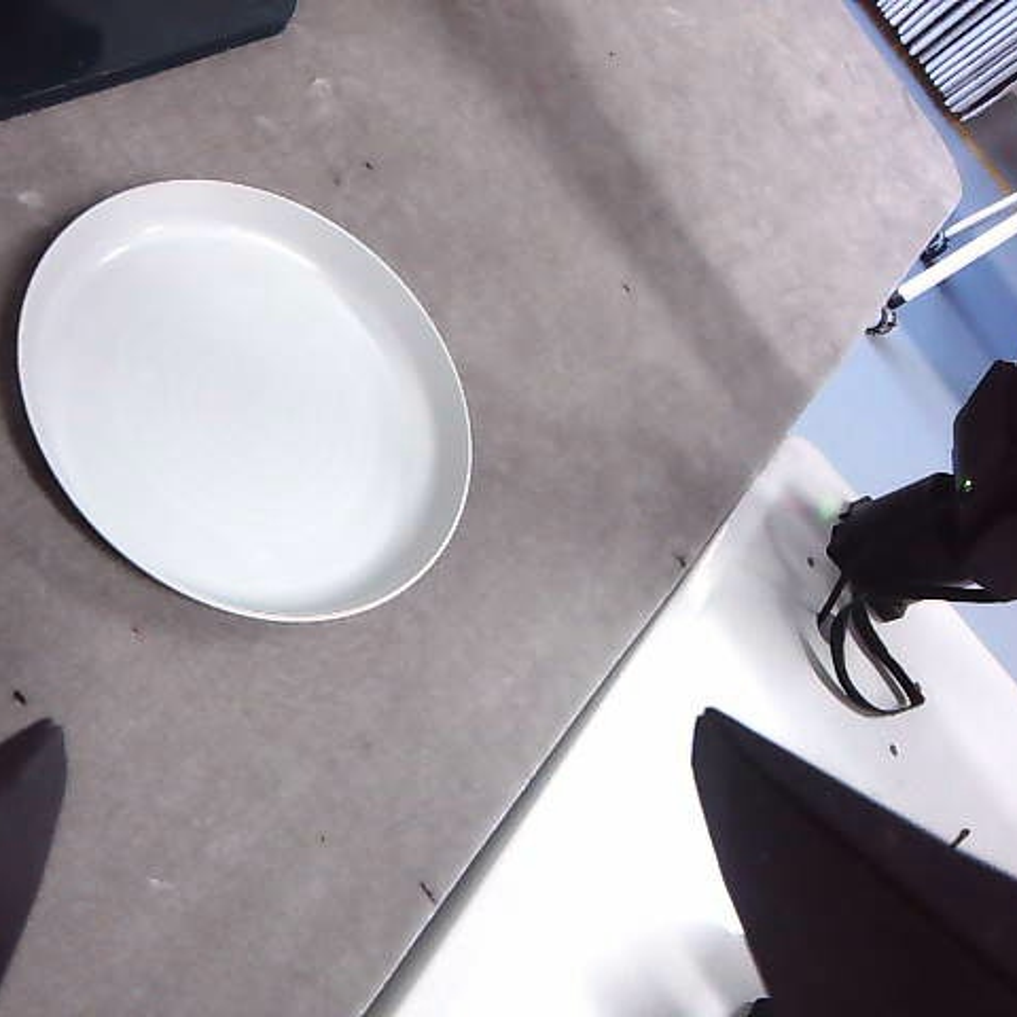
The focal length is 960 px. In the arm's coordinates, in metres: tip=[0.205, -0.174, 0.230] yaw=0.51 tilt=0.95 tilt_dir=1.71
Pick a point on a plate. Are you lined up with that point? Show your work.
Plate: at (246, 401)
Spot straight below the gripper: (75, 916)
Gap right in the image ≈ 0.036 m
Gap up in the image ≈ 0.189 m
Image right, in the arm's axes = (cos(yaw), sin(yaw)) = (cos(0.51), sin(0.51)) = (0.873, 0.488)
Image up, in the arm's axes = (-sin(yaw), cos(yaw)) = (-0.488, 0.873)
Move = gap right · image right + gap up · image up = 0.036 · (0.873, 0.488) + 0.189 · (-0.488, 0.873) = (-0.061, 0.183) m
Target = tip + move = (0.205, -0.174) + (-0.061, 0.183) = (0.144, 0.009) m
Distance to move = √((-0.061)² + 0.183²) = 0.193 m
Lined up (within 0.02 m)? 0.193 ≥ 0.02, so no
